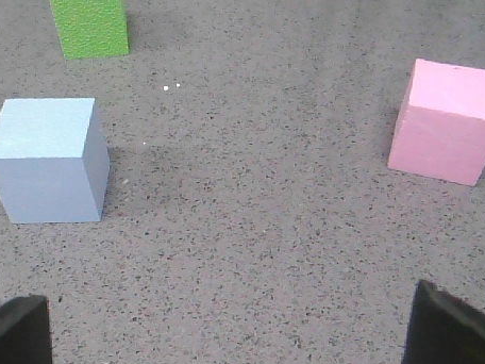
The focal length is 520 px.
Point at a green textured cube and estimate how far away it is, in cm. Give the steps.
Position in the image: (87, 1)
Edge pixels: (54, 17), (125, 11)
Span in the image = sqrt((125 - 54)**2 + (17 - 11)**2) = 71 px
Actual span ~ 6.3 cm
Distance from the camera = focal length * actual span / span in the image = 520 * 6.3 / 71 = 46.1 cm
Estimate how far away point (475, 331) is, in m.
0.082
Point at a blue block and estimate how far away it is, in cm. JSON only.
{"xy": [45, 158], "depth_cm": 31.8}
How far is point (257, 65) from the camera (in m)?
0.495
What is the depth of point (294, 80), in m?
0.478
